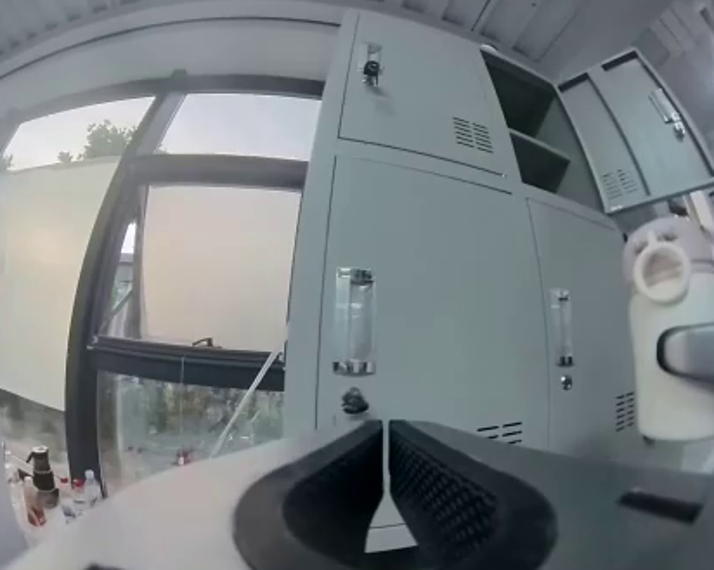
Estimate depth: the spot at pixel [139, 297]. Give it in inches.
about 39.5 inches
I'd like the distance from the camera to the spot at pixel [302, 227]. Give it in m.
about 0.275 metres
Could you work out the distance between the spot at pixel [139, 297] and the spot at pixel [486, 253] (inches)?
about 52.6 inches
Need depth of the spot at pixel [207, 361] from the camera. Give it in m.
about 0.839 metres
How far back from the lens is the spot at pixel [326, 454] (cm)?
about 7.3 centimetres
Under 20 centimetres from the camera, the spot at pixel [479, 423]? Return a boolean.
false
